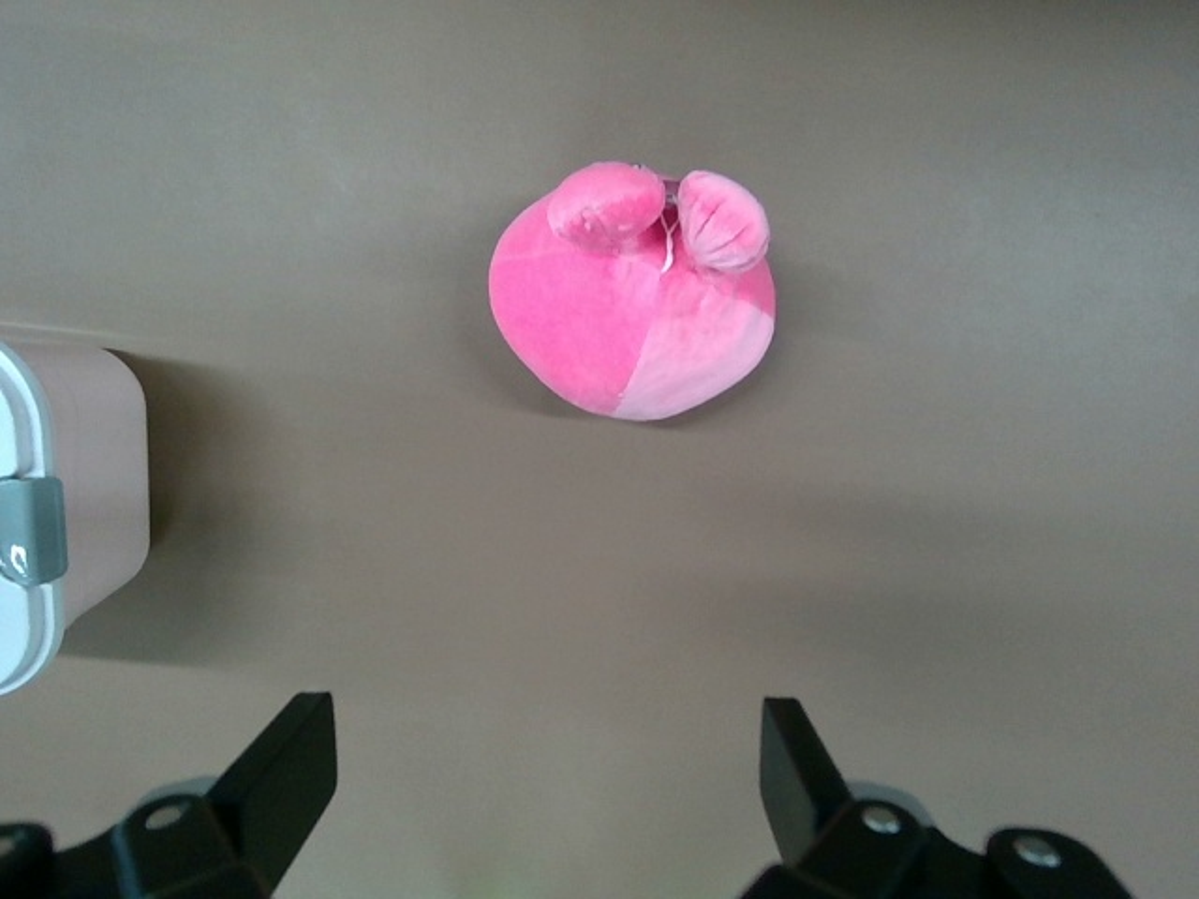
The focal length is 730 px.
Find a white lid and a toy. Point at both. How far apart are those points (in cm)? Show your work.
White lid: at (30, 607), depth ≈ 44.0 cm
Toy: at (630, 285), depth ≈ 39.8 cm
Offset across the image ≈ 41.1 cm
Depth offset = 44.0 − 39.8 = 4.2 cm
Distance = √(offset across the image² + depth offset²) = √(41.1² + 4.2²) = 41.3 cm
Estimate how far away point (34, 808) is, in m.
0.631
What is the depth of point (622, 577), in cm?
58.1
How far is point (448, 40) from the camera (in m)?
0.510
